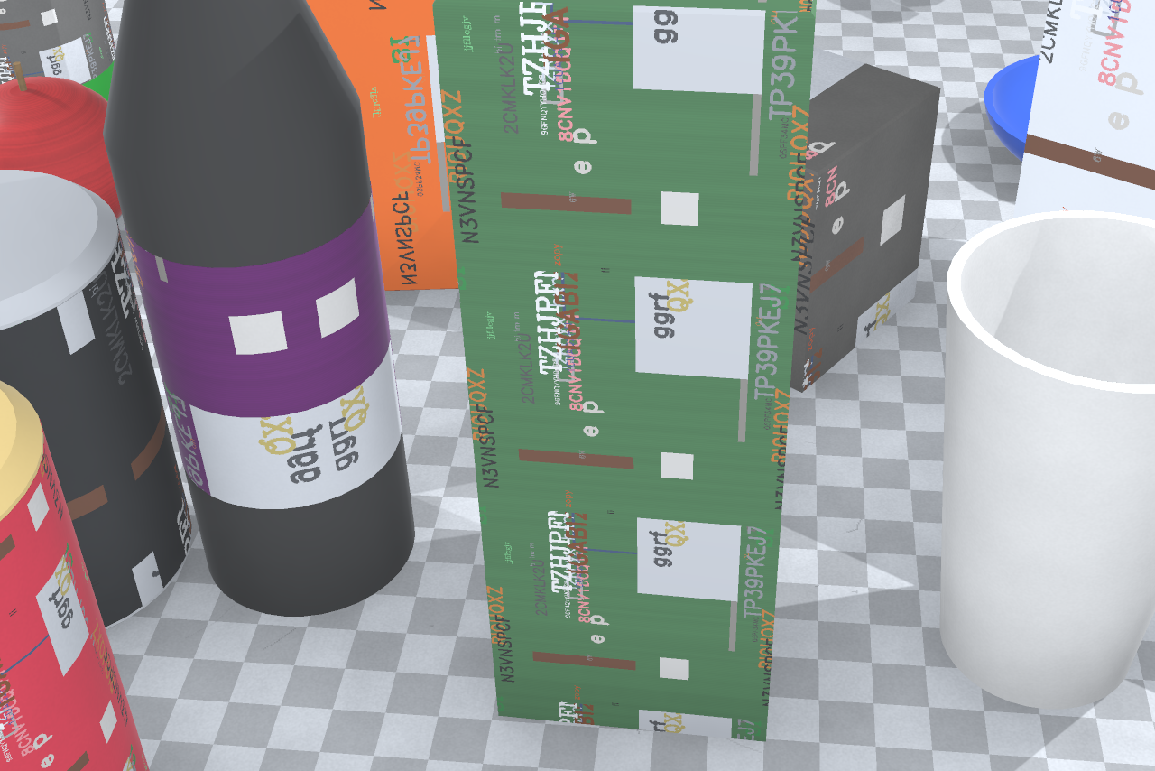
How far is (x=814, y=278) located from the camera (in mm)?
474

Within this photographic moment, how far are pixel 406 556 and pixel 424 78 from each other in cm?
15.8

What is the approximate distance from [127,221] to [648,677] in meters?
0.165

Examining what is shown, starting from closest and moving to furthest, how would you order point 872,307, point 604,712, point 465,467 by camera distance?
point 604,712 < point 465,467 < point 872,307

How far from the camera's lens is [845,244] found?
1.579 feet

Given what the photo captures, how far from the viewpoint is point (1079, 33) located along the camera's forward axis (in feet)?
1.467

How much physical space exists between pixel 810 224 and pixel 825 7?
297mm

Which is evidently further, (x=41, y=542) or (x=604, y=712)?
(x=604, y=712)

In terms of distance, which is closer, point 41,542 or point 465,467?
point 41,542

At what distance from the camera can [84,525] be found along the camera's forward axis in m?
0.401

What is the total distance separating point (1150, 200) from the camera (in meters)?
0.461

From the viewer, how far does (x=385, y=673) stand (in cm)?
41.3

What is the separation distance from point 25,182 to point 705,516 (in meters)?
0.197

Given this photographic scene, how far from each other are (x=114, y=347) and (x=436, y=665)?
4.61 inches

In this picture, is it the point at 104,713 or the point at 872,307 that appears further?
the point at 872,307

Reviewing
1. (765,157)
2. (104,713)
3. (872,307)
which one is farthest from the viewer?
(872,307)

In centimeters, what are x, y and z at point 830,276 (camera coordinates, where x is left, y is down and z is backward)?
(-7.8, -3.4, -48.3)

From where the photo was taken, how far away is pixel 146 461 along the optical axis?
1.352 feet

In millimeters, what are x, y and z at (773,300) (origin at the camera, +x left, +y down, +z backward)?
(-39, -17, -308)

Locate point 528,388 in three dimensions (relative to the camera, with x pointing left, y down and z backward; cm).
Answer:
(1.0, 0.1, -33.1)

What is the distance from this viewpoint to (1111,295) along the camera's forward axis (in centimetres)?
38.2

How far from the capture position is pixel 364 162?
0.375 meters

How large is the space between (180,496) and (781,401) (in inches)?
7.66
